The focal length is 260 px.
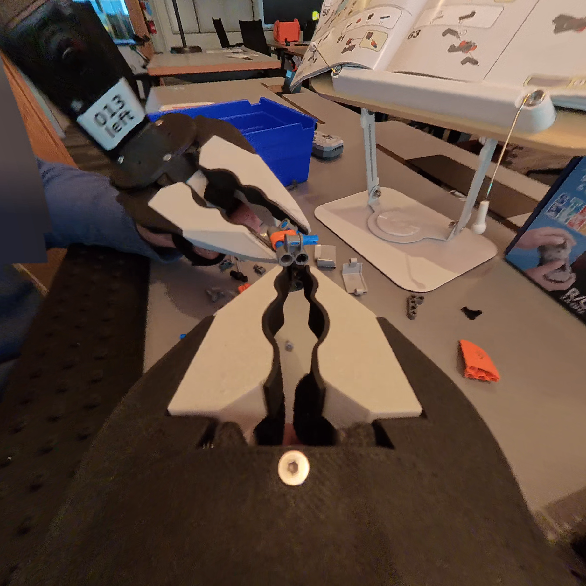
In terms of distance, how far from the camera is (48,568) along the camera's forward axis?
0.041m

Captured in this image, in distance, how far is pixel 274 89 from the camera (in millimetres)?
1357

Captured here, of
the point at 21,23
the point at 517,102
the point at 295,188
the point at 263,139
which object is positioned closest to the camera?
the point at 21,23

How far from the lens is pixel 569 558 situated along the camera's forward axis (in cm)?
14.6

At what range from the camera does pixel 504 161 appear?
1502 mm

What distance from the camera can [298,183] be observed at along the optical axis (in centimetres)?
48.8

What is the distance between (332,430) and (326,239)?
0.252 meters

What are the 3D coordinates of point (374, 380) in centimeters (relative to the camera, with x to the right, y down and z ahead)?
(2.3, 2.4, 7.1)

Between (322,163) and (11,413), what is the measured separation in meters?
0.579

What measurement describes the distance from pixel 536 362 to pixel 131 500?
31.1 cm

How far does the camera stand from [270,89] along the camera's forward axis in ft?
4.398

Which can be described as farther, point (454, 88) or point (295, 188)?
point (295, 188)

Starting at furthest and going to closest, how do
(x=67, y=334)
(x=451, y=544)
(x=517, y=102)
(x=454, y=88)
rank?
1. (x=67, y=334)
2. (x=454, y=88)
3. (x=517, y=102)
4. (x=451, y=544)

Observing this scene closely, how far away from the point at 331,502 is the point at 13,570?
214 mm

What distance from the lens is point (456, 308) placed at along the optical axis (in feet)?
0.902

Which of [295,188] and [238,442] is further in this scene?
[295,188]

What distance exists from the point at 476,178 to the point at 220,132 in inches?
9.93

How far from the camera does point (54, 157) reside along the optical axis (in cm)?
57.4

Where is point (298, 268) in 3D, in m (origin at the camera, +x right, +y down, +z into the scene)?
(0.003, -0.013, 0.134)

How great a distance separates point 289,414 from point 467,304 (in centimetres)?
22.4

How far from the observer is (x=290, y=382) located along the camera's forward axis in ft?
0.743

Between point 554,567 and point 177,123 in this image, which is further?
point 177,123

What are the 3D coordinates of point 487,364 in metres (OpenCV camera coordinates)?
(0.166, 0.061, 0.217)
